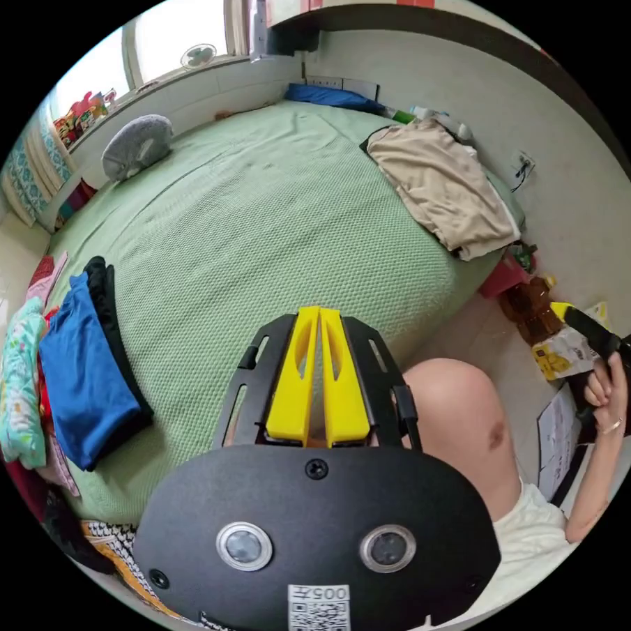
the surface at (238, 234) to the surface at (165, 239) dist (centimetres): 18.9
the surface at (238, 234) z-depth (centimetres): 34.2
the surface at (165, 239) distance to camera (centimetres): 34.4
distance the surface at (362, 160) to the surface at (408, 215) (centimetres): 23.2
